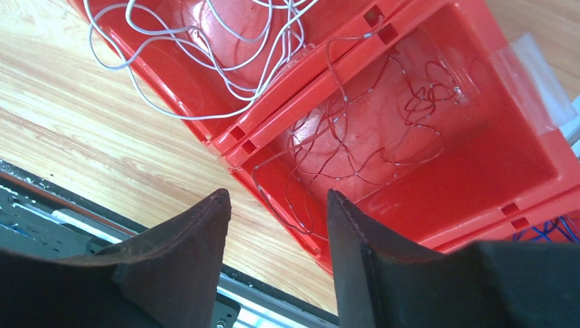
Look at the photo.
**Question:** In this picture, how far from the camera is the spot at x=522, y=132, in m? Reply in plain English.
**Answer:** From the lens, the spot at x=522, y=132 is about 0.143 m away.

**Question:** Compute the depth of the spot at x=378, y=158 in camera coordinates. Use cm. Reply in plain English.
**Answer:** Relative to the camera, the spot at x=378, y=158 sits at a depth of 23.4 cm.

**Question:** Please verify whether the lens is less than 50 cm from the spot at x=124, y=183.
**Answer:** Yes

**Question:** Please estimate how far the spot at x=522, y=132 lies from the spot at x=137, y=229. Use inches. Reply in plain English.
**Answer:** As the crow flies, the spot at x=522, y=132 to the spot at x=137, y=229 is 14.1 in.

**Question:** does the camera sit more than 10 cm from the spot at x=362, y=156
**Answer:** Yes

